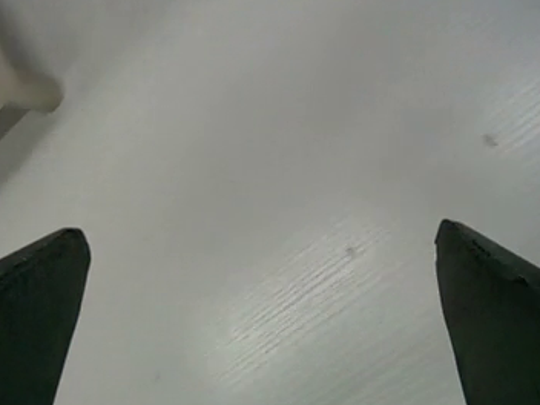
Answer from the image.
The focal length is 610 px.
Input: How far does the surface at column 204, row 143 lie from the point of view of this shot? In centimetres, please. Answer in JSON.
Output: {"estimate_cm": 36.3}
Input: What's the depth of the surface at column 255, row 273 in this frame? In centimetres, please. Answer in JSON.
Output: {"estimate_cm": 35.0}
Input: whether the surface at column 19, row 3 is farther from the viewer than the surface at column 480, row 95
Answer in JSON.
Output: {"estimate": true}
Input: How far does the surface at column 249, row 255 lie from the point of view of this shot? In centimetres, please. Answer in JSON.
Output: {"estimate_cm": 35.1}
